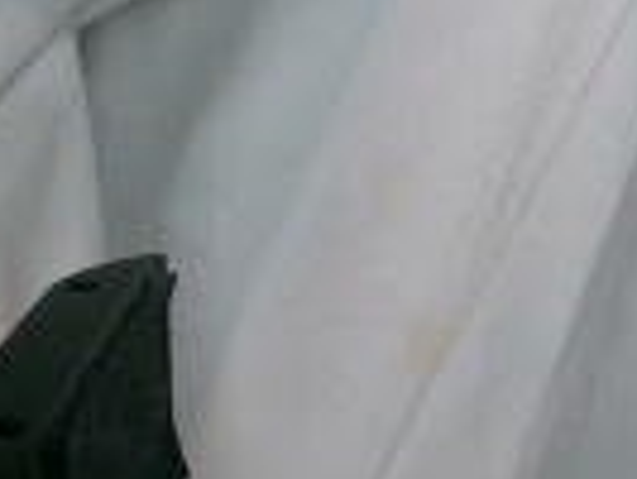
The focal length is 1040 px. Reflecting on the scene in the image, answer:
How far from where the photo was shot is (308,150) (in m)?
0.207

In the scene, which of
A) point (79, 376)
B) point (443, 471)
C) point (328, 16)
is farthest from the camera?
point (328, 16)

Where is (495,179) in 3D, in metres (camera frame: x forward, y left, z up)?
(0.197, -0.034, 0.011)

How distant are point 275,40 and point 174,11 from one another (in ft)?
0.073

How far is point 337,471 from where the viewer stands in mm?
195

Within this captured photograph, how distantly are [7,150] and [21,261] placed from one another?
0.021 metres

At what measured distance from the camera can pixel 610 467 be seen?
0.164 metres

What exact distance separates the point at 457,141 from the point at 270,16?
4.6 cm

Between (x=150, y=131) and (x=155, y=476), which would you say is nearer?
(x=155, y=476)

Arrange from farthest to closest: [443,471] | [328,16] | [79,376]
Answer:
[328,16]
[443,471]
[79,376]

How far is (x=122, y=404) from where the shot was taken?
0.093 metres

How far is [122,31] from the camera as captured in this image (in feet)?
0.722

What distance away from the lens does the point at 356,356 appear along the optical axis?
198 millimetres

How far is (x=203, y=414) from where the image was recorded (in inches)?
8.01

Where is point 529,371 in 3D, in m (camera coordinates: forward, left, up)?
(0.187, -0.039, -0.024)

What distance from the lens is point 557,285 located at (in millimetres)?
188

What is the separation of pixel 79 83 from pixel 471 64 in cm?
7.4

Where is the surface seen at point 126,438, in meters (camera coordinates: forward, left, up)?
(0.093, 0.017, -0.018)

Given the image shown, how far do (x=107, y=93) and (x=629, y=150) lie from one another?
10.5 cm

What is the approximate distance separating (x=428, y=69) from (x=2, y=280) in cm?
9.1

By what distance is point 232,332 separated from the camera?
0.673 feet

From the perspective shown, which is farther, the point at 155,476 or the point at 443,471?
the point at 443,471

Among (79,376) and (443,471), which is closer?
(79,376)
